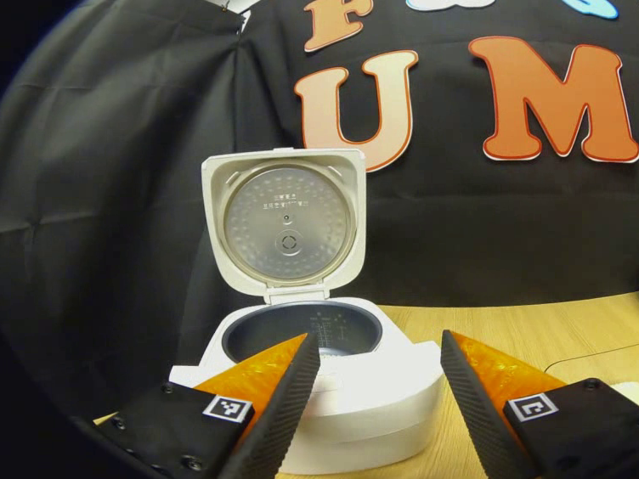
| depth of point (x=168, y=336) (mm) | 646 |
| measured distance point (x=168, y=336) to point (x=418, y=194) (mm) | 782 |
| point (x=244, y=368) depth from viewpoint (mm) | 112 |
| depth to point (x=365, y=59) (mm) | 512 |
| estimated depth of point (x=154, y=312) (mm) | 624 |
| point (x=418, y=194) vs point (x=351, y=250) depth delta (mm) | 97 |
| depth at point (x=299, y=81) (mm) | 640 |
